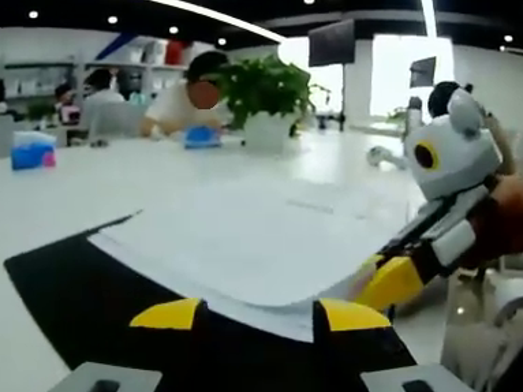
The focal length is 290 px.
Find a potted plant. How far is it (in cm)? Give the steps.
Location: (264, 92)
Opposite edges: (227, 103), (309, 103)
Size in pixels = 309 − 227 = 82 px
True size ≈ 24.4 cm
Depth = focal length × true size / size in pixels = 290 × 24.4 / 82 = 86.3 cm
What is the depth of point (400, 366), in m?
0.07
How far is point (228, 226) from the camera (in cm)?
33.2
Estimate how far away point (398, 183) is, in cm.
57.6
